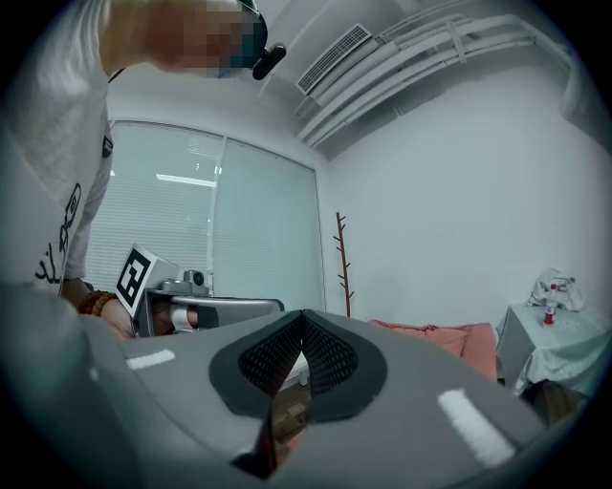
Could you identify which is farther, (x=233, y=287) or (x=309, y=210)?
(x=309, y=210)

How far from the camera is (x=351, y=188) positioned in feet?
5.182

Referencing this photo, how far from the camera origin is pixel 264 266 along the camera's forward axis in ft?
3.702

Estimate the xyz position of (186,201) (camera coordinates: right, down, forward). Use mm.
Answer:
(-826, -278, 826)

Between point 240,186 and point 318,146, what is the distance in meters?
1.351

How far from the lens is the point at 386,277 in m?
1.222

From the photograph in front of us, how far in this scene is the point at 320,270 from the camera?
150.7cm

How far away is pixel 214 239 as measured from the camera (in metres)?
0.921

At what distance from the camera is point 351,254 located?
1.554 m

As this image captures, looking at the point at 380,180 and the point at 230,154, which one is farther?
the point at 380,180

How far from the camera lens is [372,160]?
1.366 meters

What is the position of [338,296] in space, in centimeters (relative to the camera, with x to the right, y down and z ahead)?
(38.5, 63.6, 155.4)

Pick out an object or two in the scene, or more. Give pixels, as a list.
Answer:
- chair [440,340]

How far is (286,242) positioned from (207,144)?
3.598ft

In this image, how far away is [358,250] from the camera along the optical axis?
1489mm

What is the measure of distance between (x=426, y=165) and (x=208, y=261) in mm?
1874

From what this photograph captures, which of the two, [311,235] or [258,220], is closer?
[258,220]

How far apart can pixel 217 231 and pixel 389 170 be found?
1612mm
